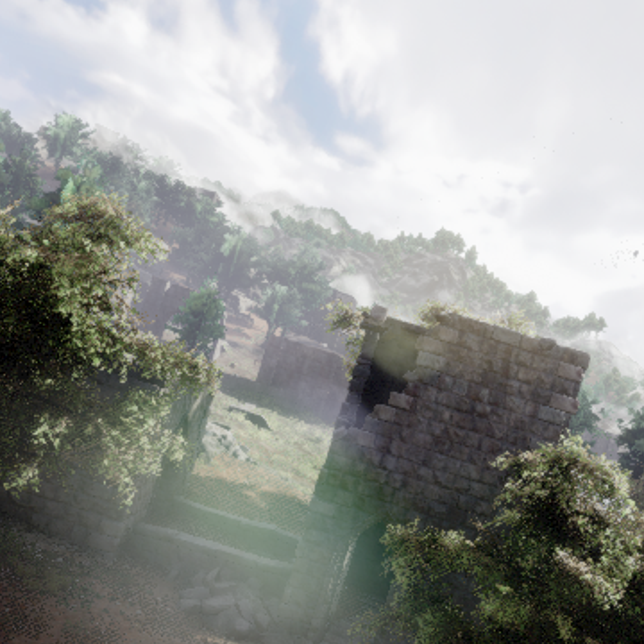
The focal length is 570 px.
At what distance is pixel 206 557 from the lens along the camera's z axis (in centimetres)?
1615

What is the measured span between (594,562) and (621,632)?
0.95 meters

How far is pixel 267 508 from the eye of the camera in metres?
24.1

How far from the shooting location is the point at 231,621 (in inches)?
555

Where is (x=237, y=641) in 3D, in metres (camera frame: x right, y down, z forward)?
(-2.11, 8.06, 13.79)

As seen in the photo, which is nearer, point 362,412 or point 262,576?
point 262,576

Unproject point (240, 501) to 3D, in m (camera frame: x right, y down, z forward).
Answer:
(-3.32, 7.61, 23.50)

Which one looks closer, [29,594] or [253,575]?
[29,594]

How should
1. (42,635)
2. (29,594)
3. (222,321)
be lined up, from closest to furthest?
(42,635) < (29,594) < (222,321)

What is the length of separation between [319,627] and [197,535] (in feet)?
17.5

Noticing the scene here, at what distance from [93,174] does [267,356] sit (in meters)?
22.9

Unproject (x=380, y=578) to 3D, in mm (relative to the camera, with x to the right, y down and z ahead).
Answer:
(2151, 9468, 19938)

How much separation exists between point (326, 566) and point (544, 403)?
7.31 m

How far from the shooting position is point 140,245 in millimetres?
10063

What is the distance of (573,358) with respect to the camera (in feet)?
48.7

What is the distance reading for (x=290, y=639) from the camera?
14439mm

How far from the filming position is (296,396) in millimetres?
50290

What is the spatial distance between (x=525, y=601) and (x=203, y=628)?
9.61 meters

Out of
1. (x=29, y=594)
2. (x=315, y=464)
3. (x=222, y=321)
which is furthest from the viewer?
(x=222, y=321)

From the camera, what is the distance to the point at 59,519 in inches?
608

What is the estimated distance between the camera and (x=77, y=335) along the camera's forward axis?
9350mm

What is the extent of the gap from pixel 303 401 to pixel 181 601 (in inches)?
1408
